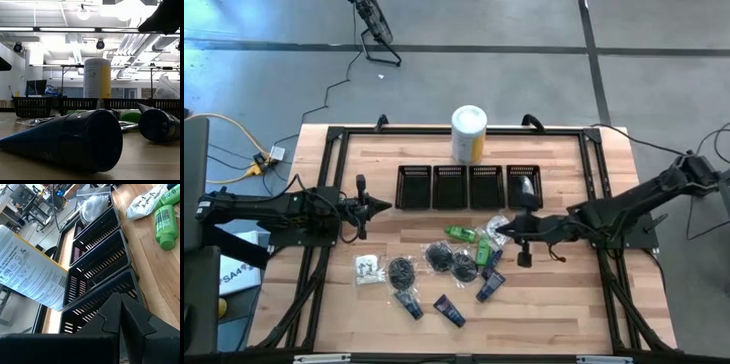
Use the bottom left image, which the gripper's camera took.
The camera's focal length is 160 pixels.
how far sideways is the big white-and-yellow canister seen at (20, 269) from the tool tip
18.3 centimeters to the left to line up with the big white-and-yellow canister seen at (20, 269).
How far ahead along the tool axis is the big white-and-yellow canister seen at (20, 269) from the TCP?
21.1 centimeters more.
